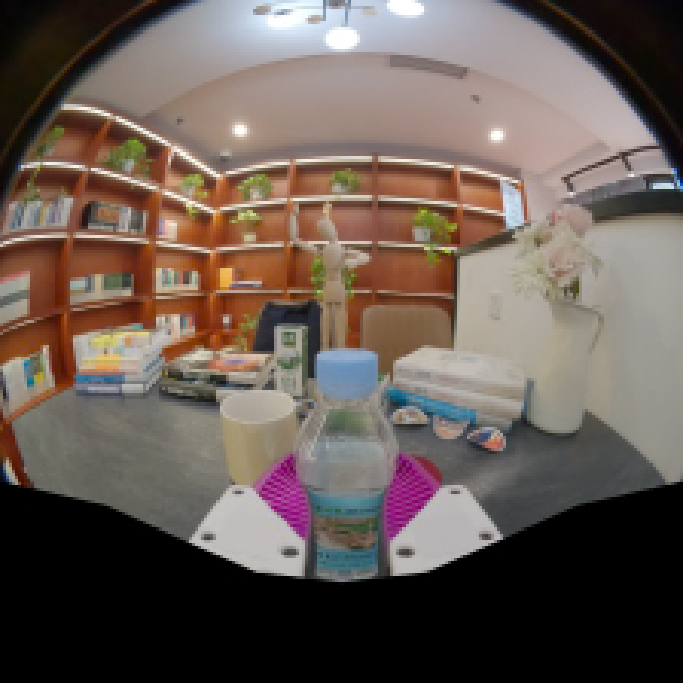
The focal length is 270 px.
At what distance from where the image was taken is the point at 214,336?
8.434 ft

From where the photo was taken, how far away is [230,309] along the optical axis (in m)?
2.657

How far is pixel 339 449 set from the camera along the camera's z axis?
94mm

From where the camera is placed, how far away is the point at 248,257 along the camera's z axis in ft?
8.180

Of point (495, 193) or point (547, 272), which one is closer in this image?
point (547, 272)

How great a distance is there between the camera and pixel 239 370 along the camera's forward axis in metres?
0.497

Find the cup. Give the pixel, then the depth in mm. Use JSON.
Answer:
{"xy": [257, 437], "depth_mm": 228}

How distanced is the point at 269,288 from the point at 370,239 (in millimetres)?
1057

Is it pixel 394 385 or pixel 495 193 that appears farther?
pixel 495 193

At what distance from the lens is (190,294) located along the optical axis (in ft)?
6.963

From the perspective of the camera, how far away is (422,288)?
239.6cm

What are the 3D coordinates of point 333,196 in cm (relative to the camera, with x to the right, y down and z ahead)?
(-8.4, -128.3, 214.3)

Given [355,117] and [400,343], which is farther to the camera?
[355,117]

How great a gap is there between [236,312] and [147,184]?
1660 millimetres

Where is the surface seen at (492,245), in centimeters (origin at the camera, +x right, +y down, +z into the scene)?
(57.2, -36.2, 85.8)

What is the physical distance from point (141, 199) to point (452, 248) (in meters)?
2.737

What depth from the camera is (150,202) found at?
1.441 m

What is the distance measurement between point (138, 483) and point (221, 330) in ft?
8.598

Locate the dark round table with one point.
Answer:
[123, 489]
